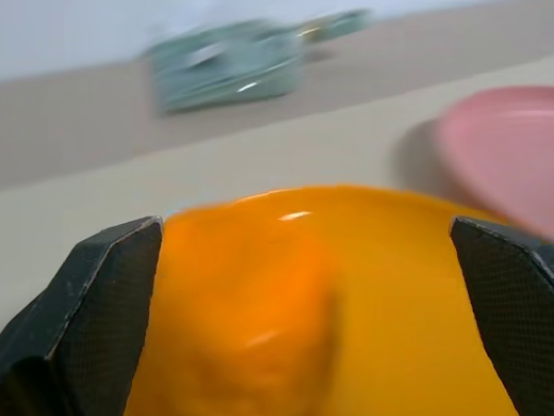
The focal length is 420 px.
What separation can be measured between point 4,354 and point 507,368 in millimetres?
84

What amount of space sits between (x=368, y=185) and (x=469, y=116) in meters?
0.097

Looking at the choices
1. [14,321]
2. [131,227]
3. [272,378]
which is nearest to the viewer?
[14,321]

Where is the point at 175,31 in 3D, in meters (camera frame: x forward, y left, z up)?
(0.419, 0.104, 0.180)

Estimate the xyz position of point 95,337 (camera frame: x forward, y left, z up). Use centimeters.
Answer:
(6.5, 2.8, -2.0)

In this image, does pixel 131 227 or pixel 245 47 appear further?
pixel 245 47

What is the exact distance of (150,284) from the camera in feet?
0.297

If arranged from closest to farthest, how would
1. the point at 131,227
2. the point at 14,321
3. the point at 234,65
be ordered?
the point at 14,321 → the point at 131,227 → the point at 234,65

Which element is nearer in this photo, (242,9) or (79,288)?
(79,288)

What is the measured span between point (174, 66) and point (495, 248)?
13.42 inches

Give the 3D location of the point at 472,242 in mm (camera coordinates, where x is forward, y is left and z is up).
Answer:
(91, -42, -7)

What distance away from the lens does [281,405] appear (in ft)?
0.372

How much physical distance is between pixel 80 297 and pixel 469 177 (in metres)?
0.202

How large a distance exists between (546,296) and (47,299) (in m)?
0.078

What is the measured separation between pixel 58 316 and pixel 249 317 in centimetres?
6.2

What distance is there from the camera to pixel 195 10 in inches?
16.41

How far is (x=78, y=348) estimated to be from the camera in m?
0.061

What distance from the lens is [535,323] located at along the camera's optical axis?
71 millimetres

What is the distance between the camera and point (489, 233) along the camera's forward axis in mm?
84

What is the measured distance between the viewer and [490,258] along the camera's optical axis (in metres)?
0.084

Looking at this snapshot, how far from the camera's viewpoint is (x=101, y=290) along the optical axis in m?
0.067

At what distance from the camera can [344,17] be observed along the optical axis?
386 mm

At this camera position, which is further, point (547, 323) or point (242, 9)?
point (242, 9)
